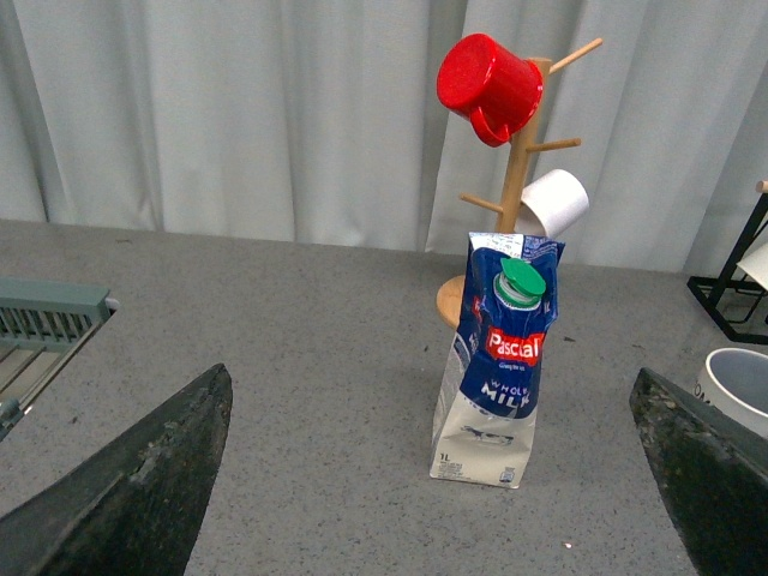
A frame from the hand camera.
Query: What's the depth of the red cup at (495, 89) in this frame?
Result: 401 millimeters
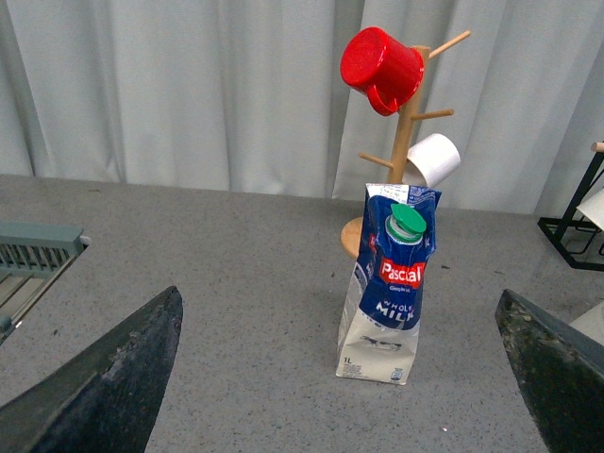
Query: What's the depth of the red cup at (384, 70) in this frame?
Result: 400 millimeters
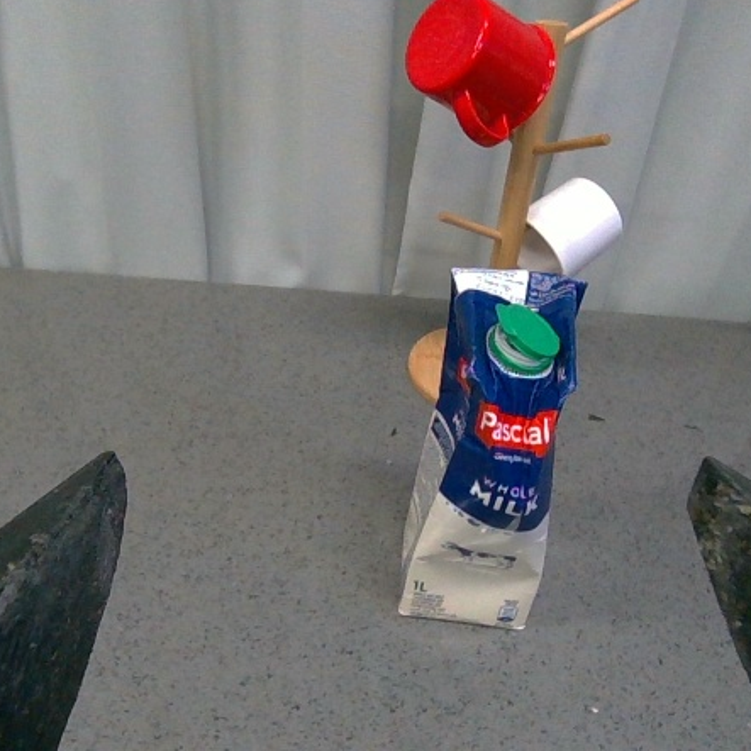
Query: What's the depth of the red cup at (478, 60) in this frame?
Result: 396 millimeters
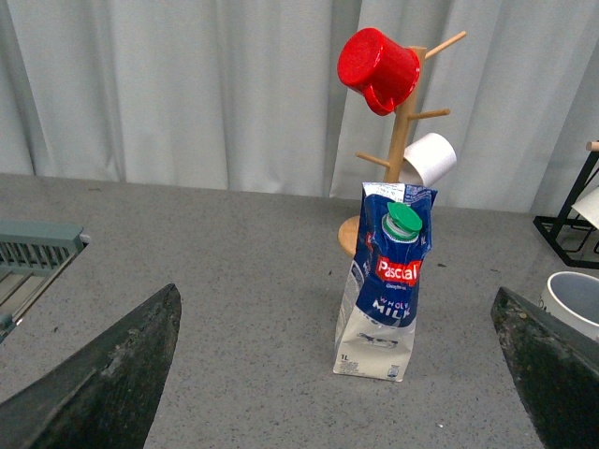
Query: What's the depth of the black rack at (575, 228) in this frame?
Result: 669 millimeters
